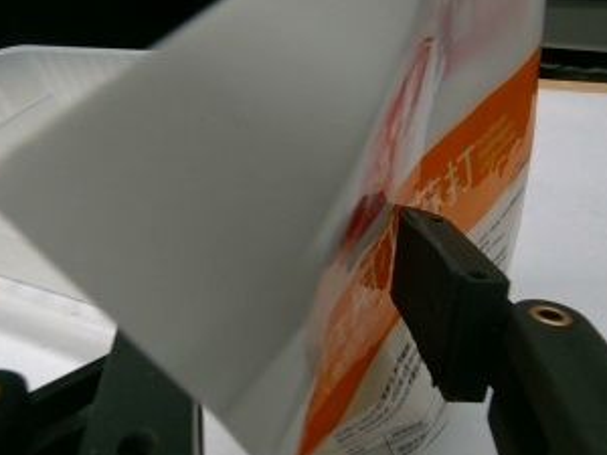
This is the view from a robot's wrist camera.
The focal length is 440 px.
[request] Is the surface at (565, 338) nearer to the point the photo was taken from than the surface at (569, 94)? Return a boolean.
[reply] true
[request] Which is farther out, the surface at (39, 354) or the surface at (551, 373)?
[reply] My answer is the surface at (39, 354).
[request] Give the depth of the surface at (535, 148) relative to the camera.
[reply] 327 mm, roughly.
[request] Estimate how far from the lens the surface at (23, 77) is.
[reply] I'd say 325 mm.
[request] The surface at (565, 338) to the surface at (551, 373), how far?
[reply] Approximately 9 mm.
[request] What depth would a depth sensor at the camera report for the surface at (543, 251)?
[reply] Roughly 254 mm from the viewpoint.
